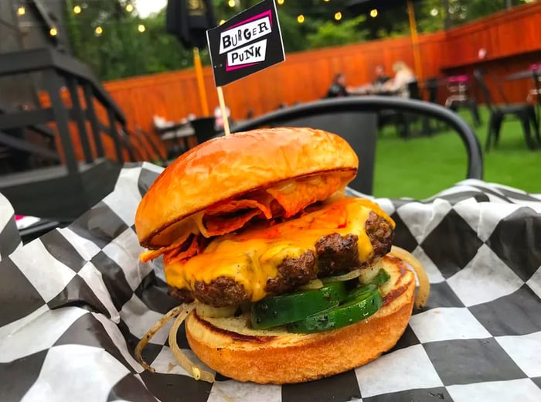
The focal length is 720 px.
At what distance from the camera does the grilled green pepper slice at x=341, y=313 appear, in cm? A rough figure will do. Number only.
32
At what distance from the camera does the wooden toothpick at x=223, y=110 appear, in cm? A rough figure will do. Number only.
40
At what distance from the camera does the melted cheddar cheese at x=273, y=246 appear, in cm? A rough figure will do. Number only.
33
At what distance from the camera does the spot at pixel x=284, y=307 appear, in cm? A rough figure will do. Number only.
32
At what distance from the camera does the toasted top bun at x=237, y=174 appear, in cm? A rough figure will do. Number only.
33
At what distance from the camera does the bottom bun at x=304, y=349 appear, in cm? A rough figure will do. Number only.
32
